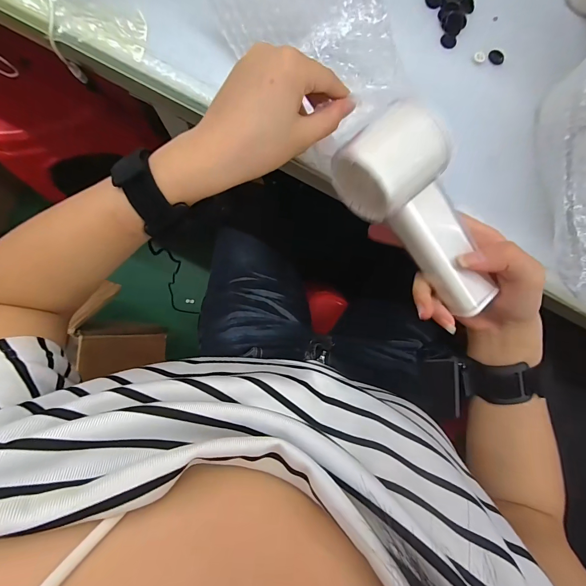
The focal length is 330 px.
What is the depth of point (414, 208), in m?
0.210
